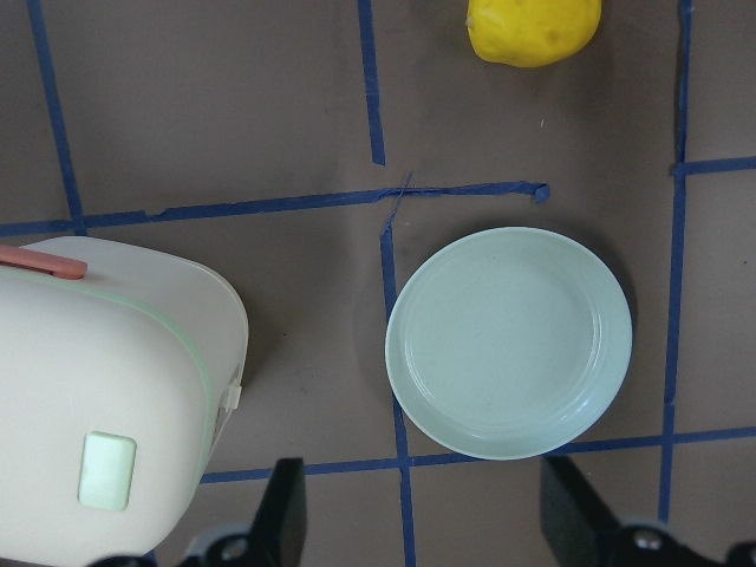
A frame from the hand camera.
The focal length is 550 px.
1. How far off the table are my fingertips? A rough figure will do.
12 inches
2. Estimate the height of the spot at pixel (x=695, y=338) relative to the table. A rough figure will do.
0 inches
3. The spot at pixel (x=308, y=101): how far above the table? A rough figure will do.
0 inches
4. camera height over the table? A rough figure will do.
17 inches
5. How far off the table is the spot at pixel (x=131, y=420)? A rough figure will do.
7 inches
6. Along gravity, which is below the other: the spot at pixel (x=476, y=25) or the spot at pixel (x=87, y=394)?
the spot at pixel (x=476, y=25)
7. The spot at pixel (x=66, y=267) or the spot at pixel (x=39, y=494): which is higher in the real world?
the spot at pixel (x=39, y=494)
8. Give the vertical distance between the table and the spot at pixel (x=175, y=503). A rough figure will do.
7 inches
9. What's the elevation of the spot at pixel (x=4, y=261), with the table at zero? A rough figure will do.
6 inches
